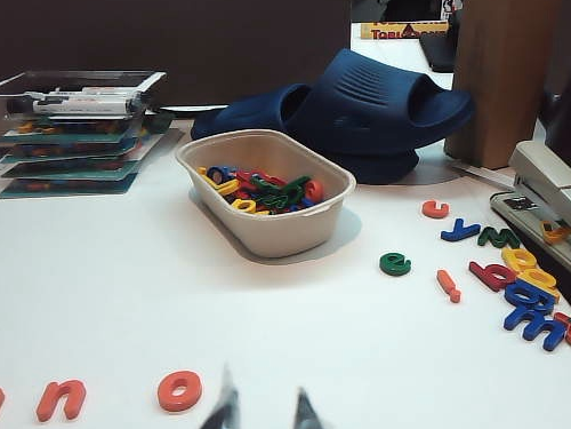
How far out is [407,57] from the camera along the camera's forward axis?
996 mm

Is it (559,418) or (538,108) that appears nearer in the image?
(559,418)

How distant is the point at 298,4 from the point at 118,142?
10.94 inches

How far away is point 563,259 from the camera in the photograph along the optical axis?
0.38 meters

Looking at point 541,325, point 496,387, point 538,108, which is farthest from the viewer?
point 538,108

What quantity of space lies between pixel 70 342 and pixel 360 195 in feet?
0.94

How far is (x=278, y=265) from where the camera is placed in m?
0.41

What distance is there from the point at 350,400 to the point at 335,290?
10.0 cm

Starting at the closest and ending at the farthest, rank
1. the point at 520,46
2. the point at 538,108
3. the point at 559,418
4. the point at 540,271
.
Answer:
1. the point at 559,418
2. the point at 540,271
3. the point at 520,46
4. the point at 538,108

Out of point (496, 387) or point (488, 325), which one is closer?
point (496, 387)

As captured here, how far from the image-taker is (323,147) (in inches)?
20.61

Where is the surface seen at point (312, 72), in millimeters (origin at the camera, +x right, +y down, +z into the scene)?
(36, -188, 685)

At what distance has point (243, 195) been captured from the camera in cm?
48.4

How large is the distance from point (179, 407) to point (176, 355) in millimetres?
43

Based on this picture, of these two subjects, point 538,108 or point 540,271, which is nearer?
point 540,271

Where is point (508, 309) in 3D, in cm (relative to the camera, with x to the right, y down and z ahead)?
(15.3, 6.5, 35.3)

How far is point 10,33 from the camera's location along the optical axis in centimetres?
66.4

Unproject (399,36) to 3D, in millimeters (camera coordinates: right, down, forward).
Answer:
(257, -403, 1156)

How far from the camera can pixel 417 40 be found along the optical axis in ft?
3.71

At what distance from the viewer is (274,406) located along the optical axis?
0.29 meters

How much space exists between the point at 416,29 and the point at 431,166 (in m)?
0.72

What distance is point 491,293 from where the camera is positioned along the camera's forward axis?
14.51 inches

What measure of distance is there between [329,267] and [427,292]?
3.06 inches
